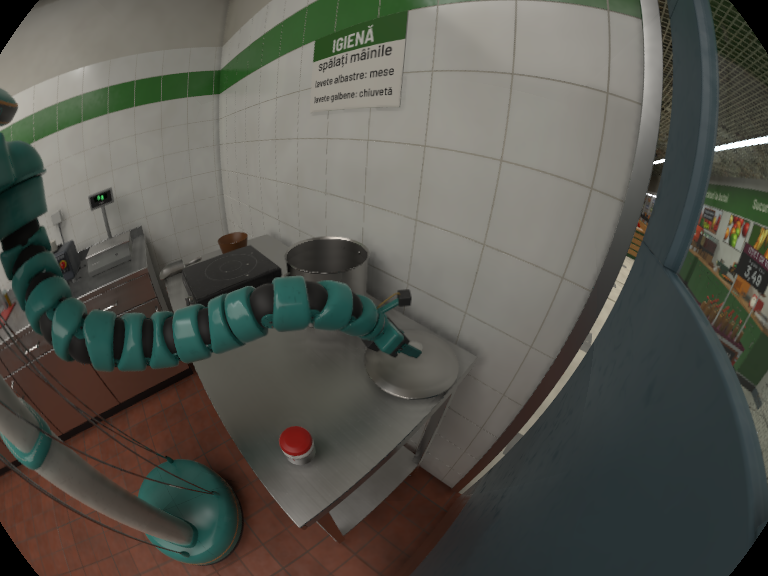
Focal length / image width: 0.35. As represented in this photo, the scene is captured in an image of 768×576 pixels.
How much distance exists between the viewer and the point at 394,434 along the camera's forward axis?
1.634ft

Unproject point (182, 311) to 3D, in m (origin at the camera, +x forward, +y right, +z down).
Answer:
(0.358, -0.331, 0.039)

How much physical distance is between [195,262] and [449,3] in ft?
4.271

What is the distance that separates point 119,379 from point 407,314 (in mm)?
1739

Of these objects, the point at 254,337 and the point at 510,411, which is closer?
the point at 254,337

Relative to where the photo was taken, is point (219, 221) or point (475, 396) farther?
point (219, 221)

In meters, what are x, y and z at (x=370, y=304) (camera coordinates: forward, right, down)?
(0.480, -0.024, 0.029)

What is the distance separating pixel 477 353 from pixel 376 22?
1.008 meters

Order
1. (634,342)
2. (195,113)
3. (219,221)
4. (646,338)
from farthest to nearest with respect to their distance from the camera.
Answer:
(219,221) > (195,113) > (634,342) > (646,338)

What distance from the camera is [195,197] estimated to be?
1614mm

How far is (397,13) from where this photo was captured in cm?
45.9

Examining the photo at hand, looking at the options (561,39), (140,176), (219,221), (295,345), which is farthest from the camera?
(219,221)

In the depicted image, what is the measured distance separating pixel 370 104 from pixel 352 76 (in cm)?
13.2

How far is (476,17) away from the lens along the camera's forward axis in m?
0.362

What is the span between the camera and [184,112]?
124.1 cm

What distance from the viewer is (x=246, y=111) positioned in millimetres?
1148

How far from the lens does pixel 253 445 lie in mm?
434

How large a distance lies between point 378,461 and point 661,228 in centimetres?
62.5

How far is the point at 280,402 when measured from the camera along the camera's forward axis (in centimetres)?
53.5

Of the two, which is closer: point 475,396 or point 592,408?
point 592,408

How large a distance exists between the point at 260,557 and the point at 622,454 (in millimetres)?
1403

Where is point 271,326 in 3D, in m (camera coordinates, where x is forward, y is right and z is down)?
(0.391, -0.173, 0.059)

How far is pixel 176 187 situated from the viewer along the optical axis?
1462 millimetres
